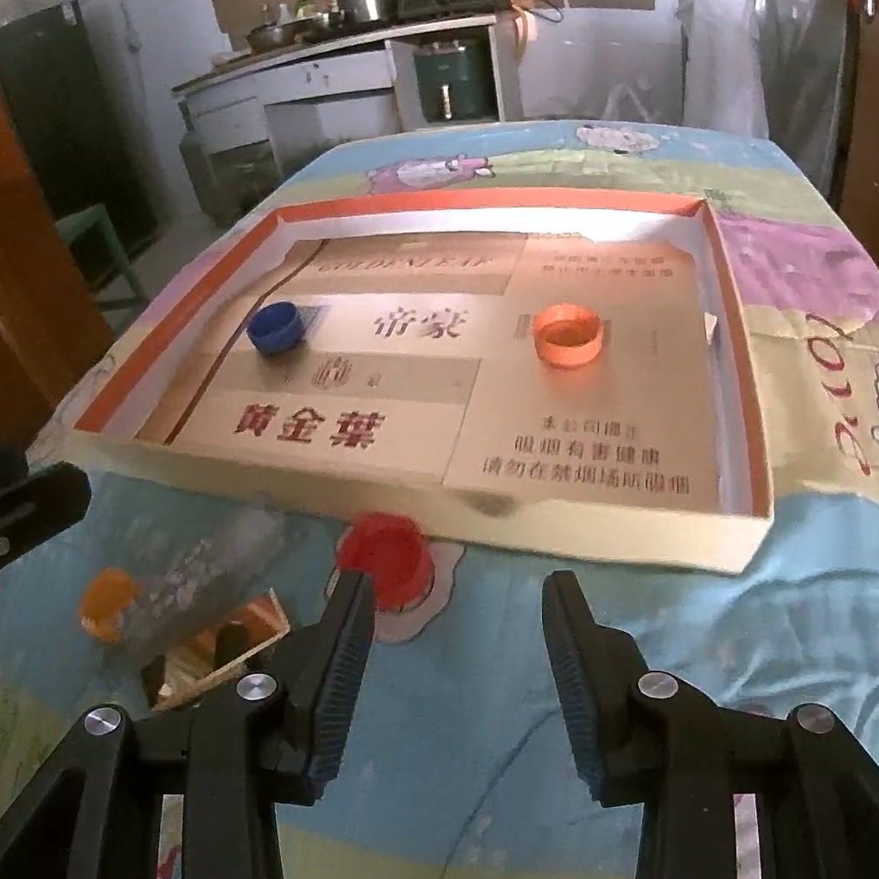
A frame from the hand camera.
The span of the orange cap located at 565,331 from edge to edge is 0.03 m.
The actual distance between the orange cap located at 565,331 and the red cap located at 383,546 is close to 0.12 m.
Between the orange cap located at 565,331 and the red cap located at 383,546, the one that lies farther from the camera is the orange cap.
